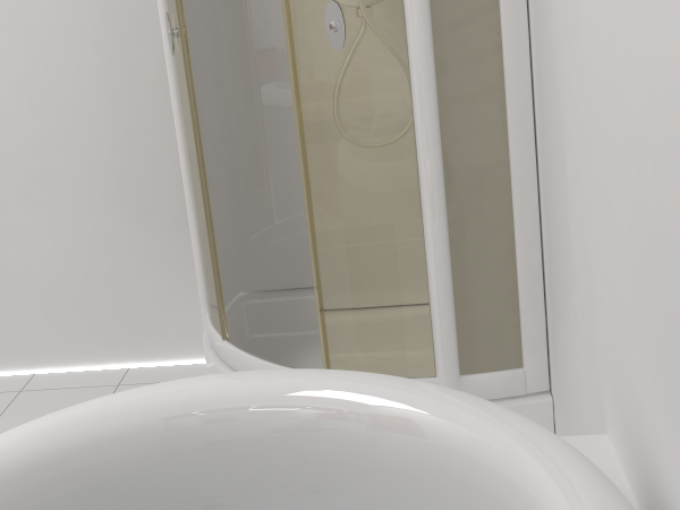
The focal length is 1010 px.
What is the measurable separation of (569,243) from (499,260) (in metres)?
0.41

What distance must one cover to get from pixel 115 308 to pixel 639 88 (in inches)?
95.7

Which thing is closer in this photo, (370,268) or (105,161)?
(370,268)

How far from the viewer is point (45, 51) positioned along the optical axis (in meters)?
3.06

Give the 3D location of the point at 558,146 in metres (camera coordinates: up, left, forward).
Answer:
(0.20, -0.40, 1.88)

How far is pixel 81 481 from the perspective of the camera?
1.47 meters

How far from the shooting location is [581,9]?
1.49m

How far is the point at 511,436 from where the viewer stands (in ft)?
4.32

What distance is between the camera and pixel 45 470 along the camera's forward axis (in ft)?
4.70

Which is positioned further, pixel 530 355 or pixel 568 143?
pixel 530 355

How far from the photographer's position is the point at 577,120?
5.35ft

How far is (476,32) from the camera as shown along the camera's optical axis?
6.92 feet

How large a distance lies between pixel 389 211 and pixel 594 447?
2.59ft

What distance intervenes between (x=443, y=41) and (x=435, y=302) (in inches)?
22.5

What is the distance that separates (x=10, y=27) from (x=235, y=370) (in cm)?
132

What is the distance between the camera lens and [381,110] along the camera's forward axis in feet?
7.09

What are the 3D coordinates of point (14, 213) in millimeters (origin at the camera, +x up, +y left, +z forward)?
(134, 1069, 3231)

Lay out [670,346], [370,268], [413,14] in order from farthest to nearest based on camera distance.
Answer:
[370,268] > [413,14] > [670,346]

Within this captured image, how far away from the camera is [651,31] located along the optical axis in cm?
109

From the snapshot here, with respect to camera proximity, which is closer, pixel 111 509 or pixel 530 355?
pixel 111 509

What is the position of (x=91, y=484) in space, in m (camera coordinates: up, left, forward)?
(-0.34, 0.37, 1.47)

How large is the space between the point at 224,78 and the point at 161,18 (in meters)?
0.42

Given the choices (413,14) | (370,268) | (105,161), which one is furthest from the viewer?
(105,161)
